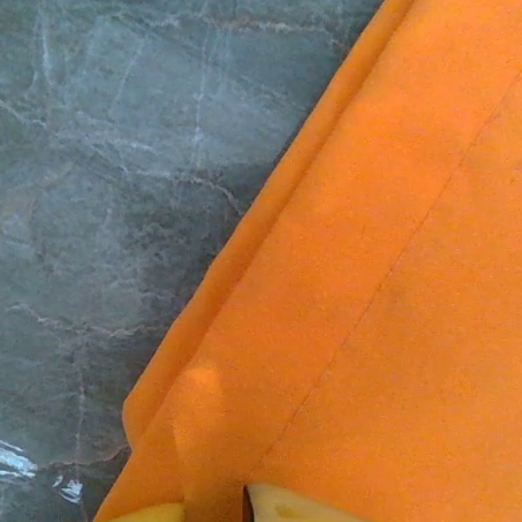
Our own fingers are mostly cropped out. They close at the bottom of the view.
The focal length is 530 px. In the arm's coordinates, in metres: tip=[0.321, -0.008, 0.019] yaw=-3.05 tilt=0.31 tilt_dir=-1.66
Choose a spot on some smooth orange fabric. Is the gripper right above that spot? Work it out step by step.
Smooth orange fabric: pixel (406, 349)
Going straight down, the gripper lands at: (213, 508)
Gap right in the image ≈ 0.036 m
Gap up in the image ≈ 0.028 m
Image right, in the arm's axes = (cos(yaw), sin(yaw)) = (cos(-3.05), sin(-3.05)) = (-0.996, -0.091)
Image up, in the arm's axes = (-sin(yaw), cos(yaw)) = (0.091, -0.996)
Move = gap right × image right + gap up × image up = 0.036 × (-0.996, -0.091) + 0.028 × (0.091, -0.996) = (-0.033, -0.031) m
New position = tip + move = (0.321, -0.008) + (-0.033, -0.031) = (0.288, -0.039) m
Distance to move = √((-0.033)² + (-0.031)²) = 0.045 m
Lined up (within 0.02 m)? 0.045 ≥ 0.02, so no
